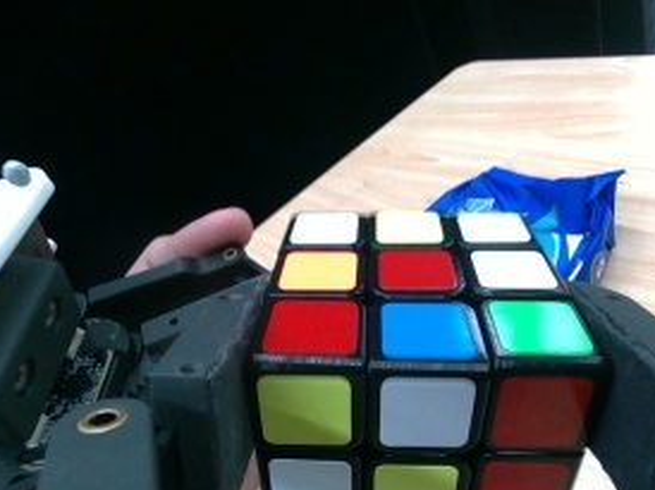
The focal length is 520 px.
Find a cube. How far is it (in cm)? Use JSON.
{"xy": [421, 405], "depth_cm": 7.9}
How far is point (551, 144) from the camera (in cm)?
43.5
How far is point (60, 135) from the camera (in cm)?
84.5
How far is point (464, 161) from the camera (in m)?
0.469
